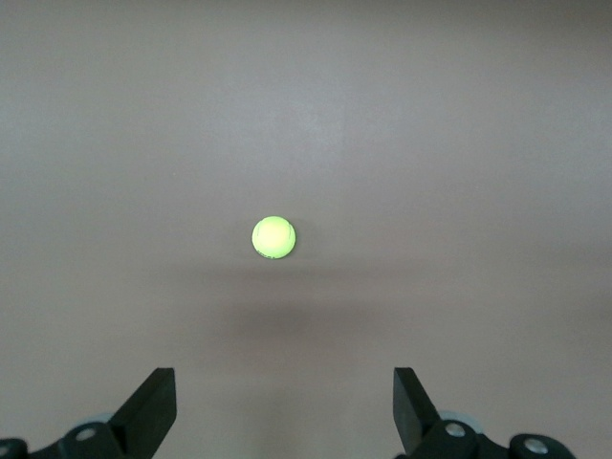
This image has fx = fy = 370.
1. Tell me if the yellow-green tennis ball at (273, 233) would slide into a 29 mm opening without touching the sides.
no
